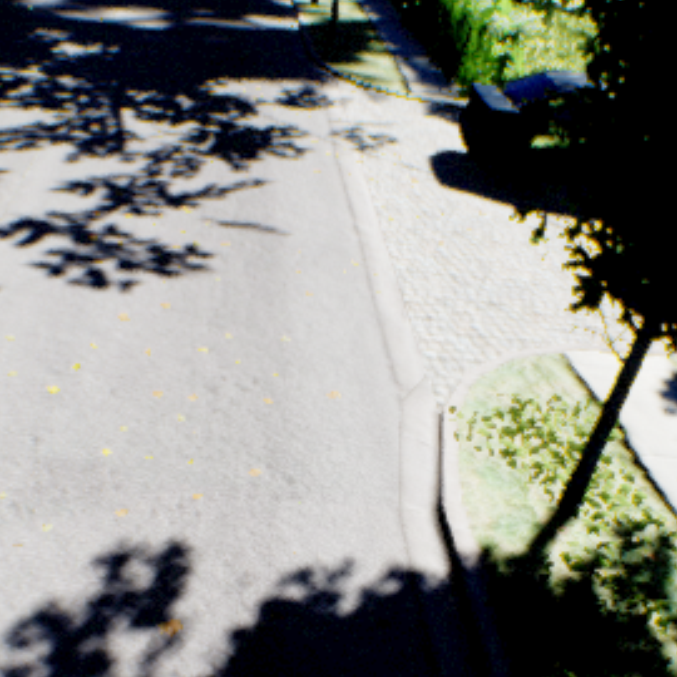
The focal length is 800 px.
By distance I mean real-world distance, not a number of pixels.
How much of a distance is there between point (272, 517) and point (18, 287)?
417cm

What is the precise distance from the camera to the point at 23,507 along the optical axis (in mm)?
5794

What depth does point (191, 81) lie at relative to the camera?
16.6 m

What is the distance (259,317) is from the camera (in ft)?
29.1

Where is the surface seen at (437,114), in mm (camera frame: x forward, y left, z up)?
(17467, -2022, 4344)

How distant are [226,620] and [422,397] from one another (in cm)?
349

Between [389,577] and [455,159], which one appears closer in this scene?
[389,577]

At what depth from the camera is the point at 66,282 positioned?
888 centimetres

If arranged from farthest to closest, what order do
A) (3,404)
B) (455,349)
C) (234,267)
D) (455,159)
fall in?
(455,159), (234,267), (455,349), (3,404)

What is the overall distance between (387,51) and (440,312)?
13.8m

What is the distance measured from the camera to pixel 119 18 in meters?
20.1

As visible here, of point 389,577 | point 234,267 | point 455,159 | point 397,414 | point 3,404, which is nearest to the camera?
point 389,577

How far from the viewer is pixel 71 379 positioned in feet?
24.0

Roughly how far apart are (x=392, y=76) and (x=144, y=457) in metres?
14.8

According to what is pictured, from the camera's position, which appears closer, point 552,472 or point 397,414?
point 552,472

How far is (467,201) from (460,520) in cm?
774

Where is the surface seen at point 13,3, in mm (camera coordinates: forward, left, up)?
(19558, 7044, 7016)

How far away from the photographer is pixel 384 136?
15.5 metres

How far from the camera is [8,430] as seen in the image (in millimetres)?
6557

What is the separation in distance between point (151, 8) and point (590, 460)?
18749 mm

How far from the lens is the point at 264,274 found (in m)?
9.81

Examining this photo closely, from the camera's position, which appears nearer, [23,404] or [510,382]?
[23,404]

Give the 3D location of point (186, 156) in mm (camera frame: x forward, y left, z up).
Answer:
(12910, 2258, 2590)
